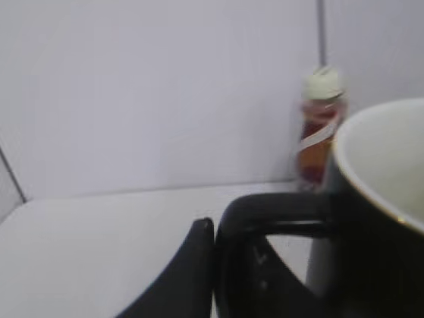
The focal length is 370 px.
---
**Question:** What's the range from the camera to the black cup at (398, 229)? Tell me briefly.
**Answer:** 7.4 centimeters or so.

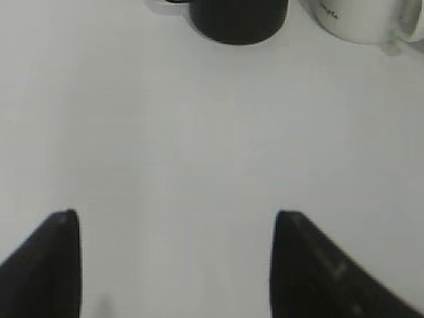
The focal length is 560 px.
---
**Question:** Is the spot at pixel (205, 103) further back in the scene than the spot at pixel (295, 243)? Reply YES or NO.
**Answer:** YES.

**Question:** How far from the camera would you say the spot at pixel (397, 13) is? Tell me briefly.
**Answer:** Close to 47.6 centimeters.

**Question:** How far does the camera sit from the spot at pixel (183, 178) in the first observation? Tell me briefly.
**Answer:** The spot at pixel (183, 178) in the first observation sits about 46.4 centimeters away.

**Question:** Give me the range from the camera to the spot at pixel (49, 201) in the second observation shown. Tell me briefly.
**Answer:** I'd estimate 39.3 centimeters.

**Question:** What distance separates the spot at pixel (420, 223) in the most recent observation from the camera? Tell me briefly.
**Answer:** Around 39.8 centimeters.

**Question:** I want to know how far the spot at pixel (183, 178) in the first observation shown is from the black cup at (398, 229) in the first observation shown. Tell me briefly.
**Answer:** 39.8 centimeters

